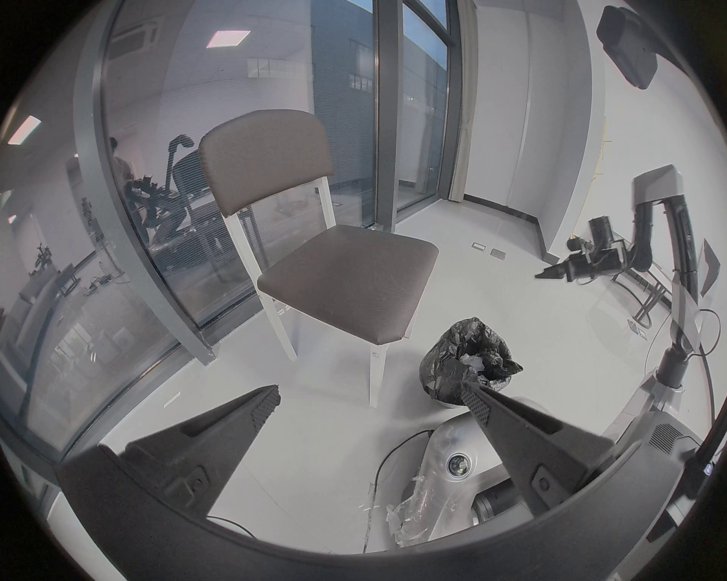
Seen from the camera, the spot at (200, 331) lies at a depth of 74 cm.
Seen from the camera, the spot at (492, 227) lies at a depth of 179 cm.
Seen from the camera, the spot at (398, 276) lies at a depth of 42 cm.
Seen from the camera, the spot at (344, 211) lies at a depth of 126 cm.
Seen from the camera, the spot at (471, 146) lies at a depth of 196 cm.
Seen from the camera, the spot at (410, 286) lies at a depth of 40 cm.
